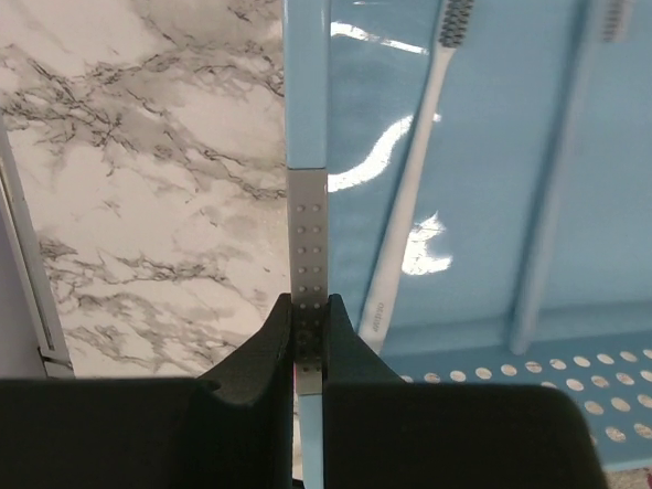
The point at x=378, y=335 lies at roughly 23.8 centimeters from the camera.
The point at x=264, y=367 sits 8.5 centimeters from the camera.
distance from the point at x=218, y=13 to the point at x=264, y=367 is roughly 25.9 centimeters
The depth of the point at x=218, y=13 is 27.3 centimeters.
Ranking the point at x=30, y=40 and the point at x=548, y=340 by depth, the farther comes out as the point at x=30, y=40.
